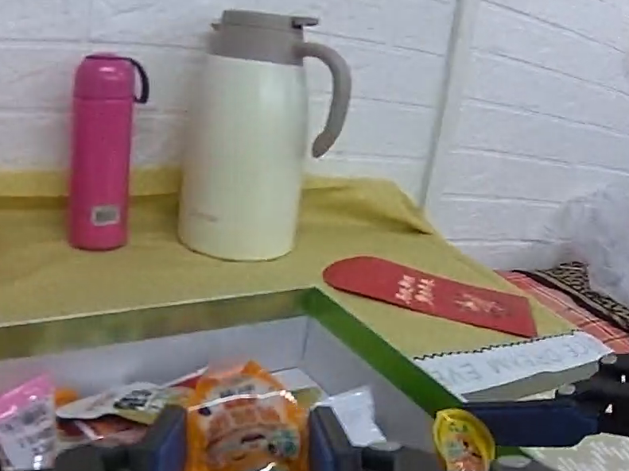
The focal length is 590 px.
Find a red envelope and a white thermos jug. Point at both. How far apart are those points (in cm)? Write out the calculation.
Red envelope: pixel (431, 297), depth ≈ 59.5 cm
White thermos jug: pixel (250, 136), depth ≈ 58.2 cm
Gap across the image ≈ 24.7 cm
Depth gap = 59.5 - 58.2 = 1.3 cm
Total distance = √(gap across the image² + depth gap²) = √(24.7² + 1.3²) = 24.7 cm
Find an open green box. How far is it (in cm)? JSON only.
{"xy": [104, 336], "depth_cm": 34.4}
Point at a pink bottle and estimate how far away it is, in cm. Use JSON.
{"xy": [100, 151], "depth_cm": 56.5}
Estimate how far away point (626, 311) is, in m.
0.823
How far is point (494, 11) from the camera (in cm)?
75.9
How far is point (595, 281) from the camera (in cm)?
90.0
